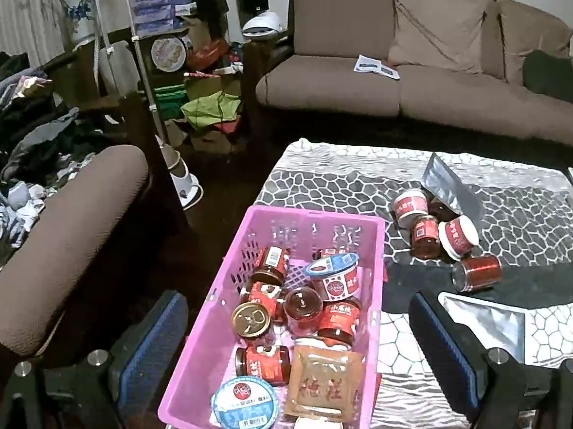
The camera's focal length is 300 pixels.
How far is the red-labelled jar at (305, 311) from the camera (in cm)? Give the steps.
Real size ≈ 4.7 cm
Edge pixels: (285, 316), (322, 307)
Size in pixels = sqrt((322 - 285)^2 + (316 - 307)^2) = 38 px
Depth = focal length * real size / size in pixels = 300 * 4.7 / 38 = 37.1 cm
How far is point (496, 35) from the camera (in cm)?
120.9
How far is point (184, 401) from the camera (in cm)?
26.0
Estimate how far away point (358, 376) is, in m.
0.275
